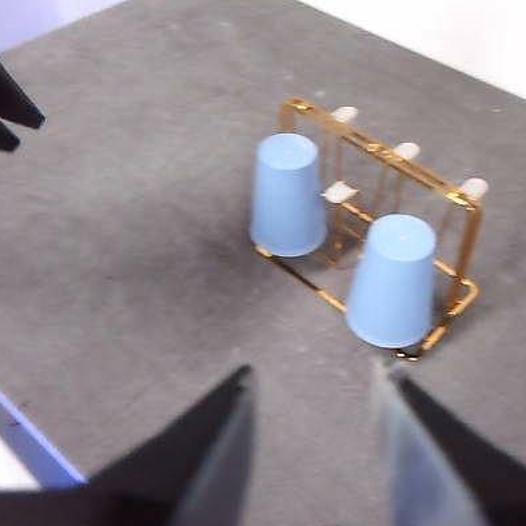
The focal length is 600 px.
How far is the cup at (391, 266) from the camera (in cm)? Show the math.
True size ≈ 12.3 cm
Edge pixels: (388, 346), (393, 214)
Size in pixels = √((393 - 388)² + (346 - 214)²) = 132 px
Depth = focal length × true size / size in pixels = 600 × 12.3 / 132 = 55.9 cm
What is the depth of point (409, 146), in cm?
58.9
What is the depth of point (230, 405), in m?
0.106
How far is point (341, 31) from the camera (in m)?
0.992
